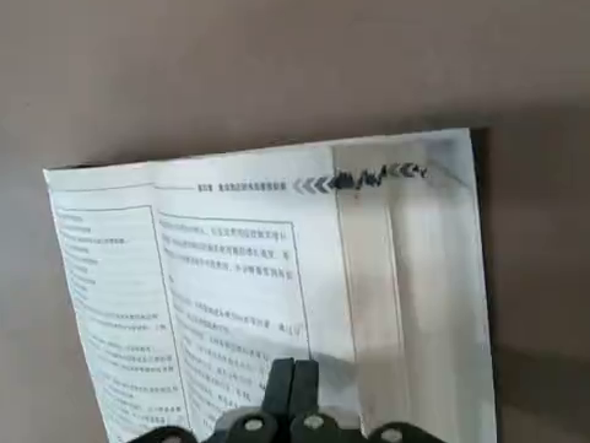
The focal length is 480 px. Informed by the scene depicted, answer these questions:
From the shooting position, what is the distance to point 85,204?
0.277 m

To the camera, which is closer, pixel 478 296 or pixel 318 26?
pixel 478 296

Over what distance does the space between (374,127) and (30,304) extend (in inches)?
19.93

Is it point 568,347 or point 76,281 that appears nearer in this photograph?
point 568,347

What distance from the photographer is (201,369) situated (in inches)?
9.50

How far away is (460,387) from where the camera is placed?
16.5cm

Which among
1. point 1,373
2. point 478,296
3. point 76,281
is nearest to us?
point 478,296

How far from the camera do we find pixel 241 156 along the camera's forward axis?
18.7cm

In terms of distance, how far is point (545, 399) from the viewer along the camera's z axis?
15.2 centimetres

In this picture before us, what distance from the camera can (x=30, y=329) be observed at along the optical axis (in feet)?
1.853

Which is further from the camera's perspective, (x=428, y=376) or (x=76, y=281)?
(x=76, y=281)

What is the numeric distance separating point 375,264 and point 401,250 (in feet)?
0.033

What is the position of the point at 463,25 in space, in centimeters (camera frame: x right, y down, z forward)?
(5.3, -6.2, 14.6)

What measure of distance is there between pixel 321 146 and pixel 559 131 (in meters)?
0.075

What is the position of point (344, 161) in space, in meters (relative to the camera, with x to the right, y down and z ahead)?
(0.017, -0.020, 0.160)

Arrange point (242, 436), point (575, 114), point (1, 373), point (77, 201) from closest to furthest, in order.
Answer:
point (242, 436), point (575, 114), point (77, 201), point (1, 373)

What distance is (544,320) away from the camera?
0.483 feet

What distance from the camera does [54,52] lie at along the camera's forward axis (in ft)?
1.196

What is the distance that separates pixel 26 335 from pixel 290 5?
54.5 cm

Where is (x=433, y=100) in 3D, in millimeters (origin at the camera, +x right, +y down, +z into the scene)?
(47, -41, 159)

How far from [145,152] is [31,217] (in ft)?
0.815

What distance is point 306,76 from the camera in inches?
7.72
